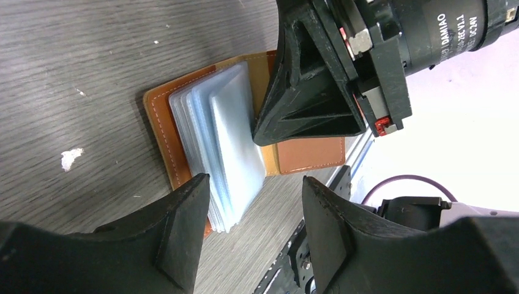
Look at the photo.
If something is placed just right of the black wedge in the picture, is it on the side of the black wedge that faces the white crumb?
No
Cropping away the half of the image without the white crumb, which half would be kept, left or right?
Left
